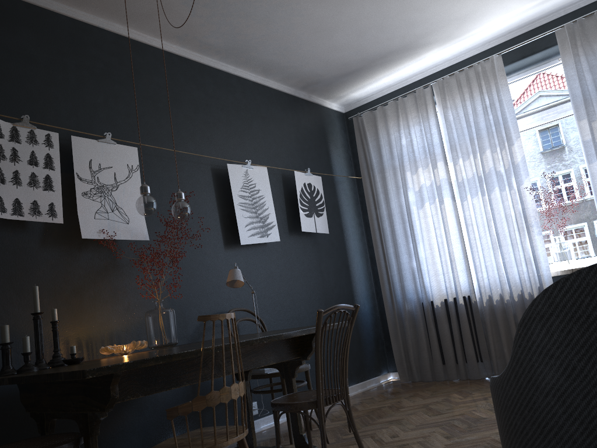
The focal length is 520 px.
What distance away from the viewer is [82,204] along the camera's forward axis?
310 cm

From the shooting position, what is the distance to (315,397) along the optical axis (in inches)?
97.7

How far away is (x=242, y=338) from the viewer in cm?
259

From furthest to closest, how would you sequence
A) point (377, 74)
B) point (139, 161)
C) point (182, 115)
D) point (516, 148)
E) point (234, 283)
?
point (377, 74) → point (516, 148) → point (182, 115) → point (139, 161) → point (234, 283)

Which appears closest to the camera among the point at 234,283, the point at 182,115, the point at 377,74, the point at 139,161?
the point at 234,283

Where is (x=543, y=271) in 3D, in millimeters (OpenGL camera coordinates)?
(2010, -323, -4248)

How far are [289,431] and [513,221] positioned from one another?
2.59 m

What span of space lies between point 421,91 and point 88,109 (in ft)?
10.1

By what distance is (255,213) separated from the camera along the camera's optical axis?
422cm

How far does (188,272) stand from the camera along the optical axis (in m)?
3.70

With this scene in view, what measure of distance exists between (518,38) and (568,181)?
54.2 inches

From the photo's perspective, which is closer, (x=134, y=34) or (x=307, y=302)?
(x=134, y=34)

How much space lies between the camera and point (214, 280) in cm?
386

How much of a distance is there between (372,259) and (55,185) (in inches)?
134

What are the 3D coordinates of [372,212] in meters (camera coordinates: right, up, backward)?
(0.76, 0.21, -5.35)

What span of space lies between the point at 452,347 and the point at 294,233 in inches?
71.0

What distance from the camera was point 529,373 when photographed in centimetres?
109

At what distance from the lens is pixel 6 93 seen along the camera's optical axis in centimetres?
299

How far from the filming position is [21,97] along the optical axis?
306 cm

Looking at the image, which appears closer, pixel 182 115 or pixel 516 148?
pixel 182 115

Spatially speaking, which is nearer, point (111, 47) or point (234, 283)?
point (234, 283)

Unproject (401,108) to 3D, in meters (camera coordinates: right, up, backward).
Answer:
(1.02, 1.23, -5.15)

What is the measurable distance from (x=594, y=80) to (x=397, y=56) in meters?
1.65
